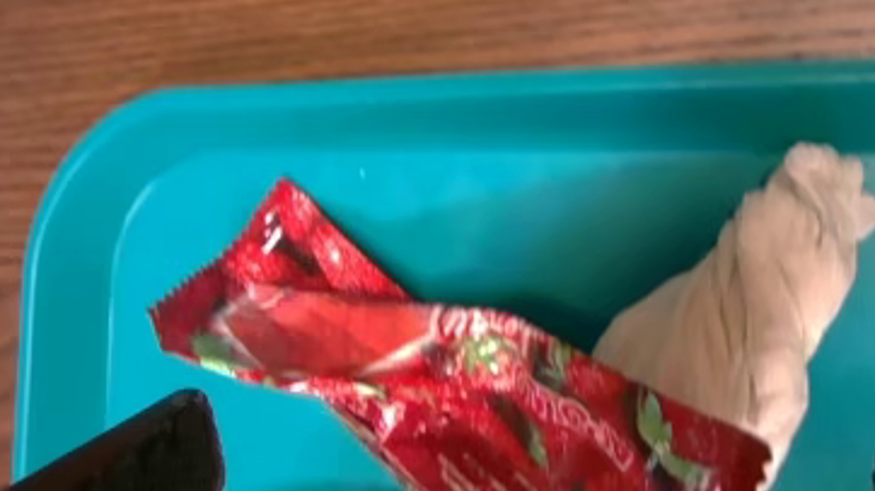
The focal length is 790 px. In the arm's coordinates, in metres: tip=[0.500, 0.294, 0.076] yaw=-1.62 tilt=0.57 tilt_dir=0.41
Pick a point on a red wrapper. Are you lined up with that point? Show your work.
Red wrapper: pixel (581, 477)
Where the gripper would land: (602, 377)
Offset right in the image ~ -0.005 m
Offset up in the image ~ -0.019 m
Image right, in the arm's axes = (cos(yaw), sin(yaw)) = (cos(-1.62), sin(-1.62)) = (-0.049, -0.999)
Image up, in the arm's axes = (-sin(yaw), cos(yaw)) = (0.999, -0.049)
Move = offset right * image right + offset up * image up = -0.005 * (-0.049, -0.999) + (-0.019) * (0.999, -0.049) = (-0.019, 0.006) m
Target = tip + move = (0.500, 0.294) + (-0.019, 0.006) = (0.481, 0.300) m
Length of the move = sqrt((-0.019)**2 + 0.006**2) = 0.01992 m
Lined up (within 0.02 m)? 0.01992 < 0.02, so yes
